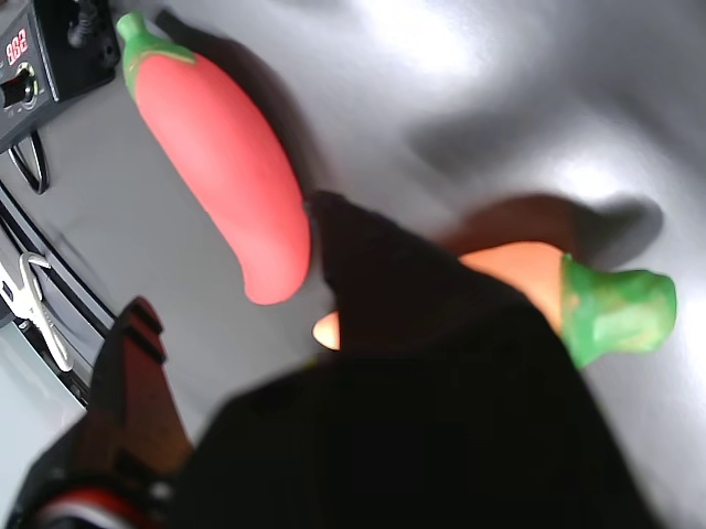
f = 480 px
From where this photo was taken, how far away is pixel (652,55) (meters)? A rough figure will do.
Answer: 0.10
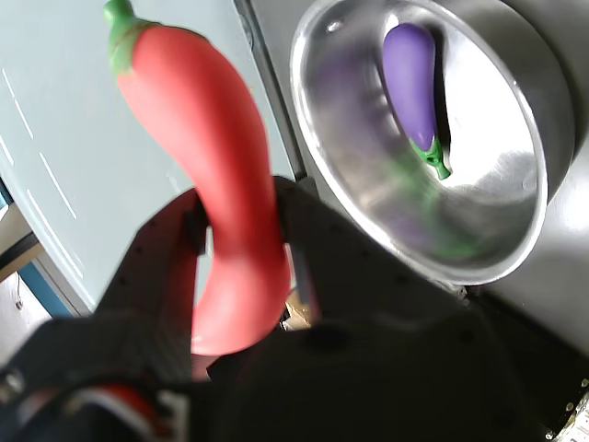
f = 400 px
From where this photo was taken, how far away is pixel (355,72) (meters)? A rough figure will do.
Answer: 0.31
